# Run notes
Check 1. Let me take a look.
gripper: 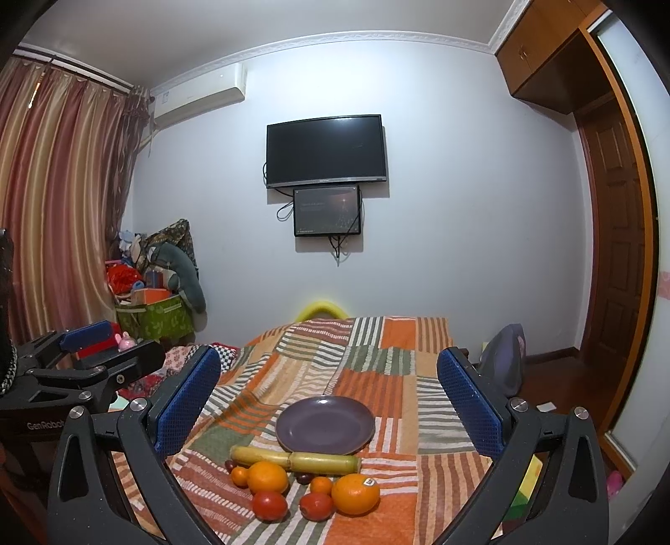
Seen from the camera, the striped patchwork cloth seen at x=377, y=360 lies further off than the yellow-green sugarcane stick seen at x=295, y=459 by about 366 millimeters.
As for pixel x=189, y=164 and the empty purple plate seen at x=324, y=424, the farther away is pixel x=189, y=164.
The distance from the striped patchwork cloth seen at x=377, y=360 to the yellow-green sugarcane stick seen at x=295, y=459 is 416 millimeters.
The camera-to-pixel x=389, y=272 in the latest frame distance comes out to 1533 millimeters.
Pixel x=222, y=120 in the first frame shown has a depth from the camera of 1537 millimeters.
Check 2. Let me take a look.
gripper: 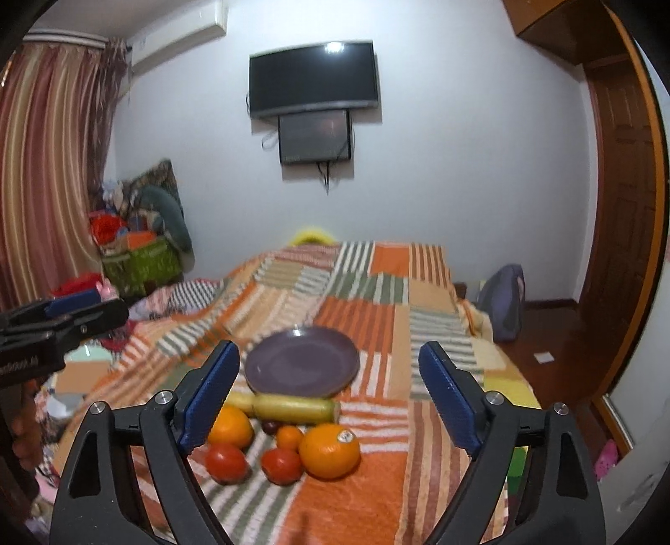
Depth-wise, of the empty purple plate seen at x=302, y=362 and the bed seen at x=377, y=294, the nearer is the empty purple plate.
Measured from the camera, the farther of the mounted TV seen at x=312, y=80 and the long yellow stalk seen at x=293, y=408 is the mounted TV.
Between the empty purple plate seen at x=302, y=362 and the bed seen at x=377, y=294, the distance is 281 millimeters.
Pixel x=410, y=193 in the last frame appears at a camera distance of 1363 millimeters.
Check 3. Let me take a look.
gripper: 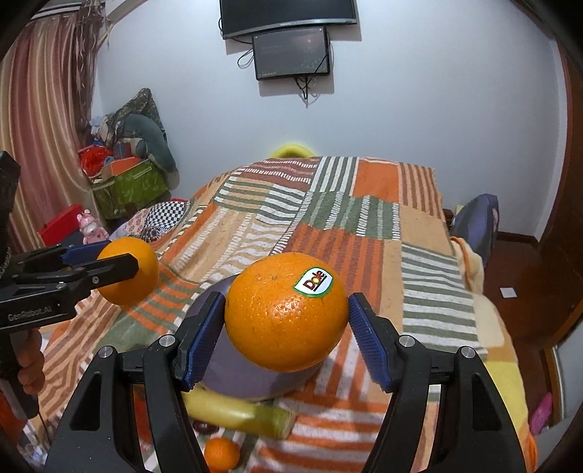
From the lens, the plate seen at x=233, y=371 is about 224 millimeters away.
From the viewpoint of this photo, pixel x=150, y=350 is 64 millimeters away.
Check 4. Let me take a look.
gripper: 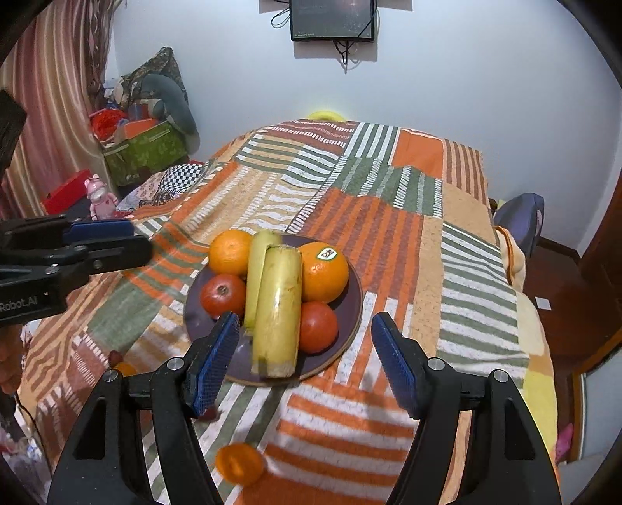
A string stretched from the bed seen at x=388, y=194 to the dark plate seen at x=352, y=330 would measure 258 millimeters.
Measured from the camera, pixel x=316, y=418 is 165 millimeters away.
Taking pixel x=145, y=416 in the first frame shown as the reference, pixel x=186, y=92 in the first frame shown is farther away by 1339 millimeters.
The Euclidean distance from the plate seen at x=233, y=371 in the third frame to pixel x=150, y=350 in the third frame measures 194 millimeters.
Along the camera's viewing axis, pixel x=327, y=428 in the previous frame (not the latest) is 159 millimeters out.
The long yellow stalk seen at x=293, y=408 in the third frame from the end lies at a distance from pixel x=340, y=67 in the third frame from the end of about 1524 millimeters.
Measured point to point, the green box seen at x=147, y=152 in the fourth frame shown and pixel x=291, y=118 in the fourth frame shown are 877 millimeters apart.
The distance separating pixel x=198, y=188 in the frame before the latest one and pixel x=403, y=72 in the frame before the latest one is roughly 1537 millimeters.
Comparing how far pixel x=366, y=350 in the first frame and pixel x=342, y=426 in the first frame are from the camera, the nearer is pixel x=342, y=426 in the first frame.
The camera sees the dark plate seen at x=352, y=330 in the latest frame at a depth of 212 millimeters.
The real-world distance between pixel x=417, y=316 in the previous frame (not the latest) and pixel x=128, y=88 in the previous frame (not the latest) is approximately 2087 millimeters.
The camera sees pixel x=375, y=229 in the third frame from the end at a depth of 1469 millimeters.
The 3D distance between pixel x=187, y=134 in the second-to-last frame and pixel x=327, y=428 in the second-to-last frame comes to 1618 millimeters.
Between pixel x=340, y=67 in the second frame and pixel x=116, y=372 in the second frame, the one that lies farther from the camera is pixel x=340, y=67 in the second frame.
